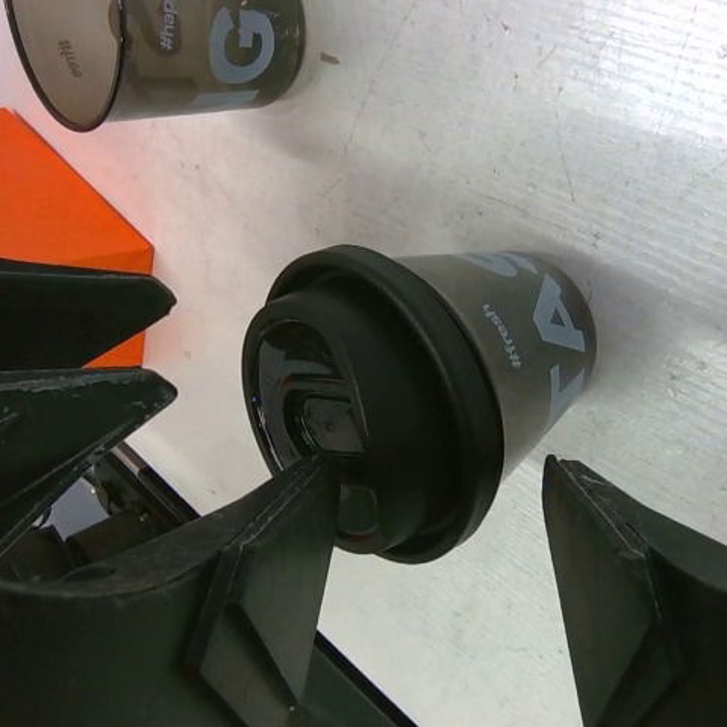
### How far are you from the cup located at x=100, y=59? Measure from the fingertips. Give it in centimeters.
23 cm.

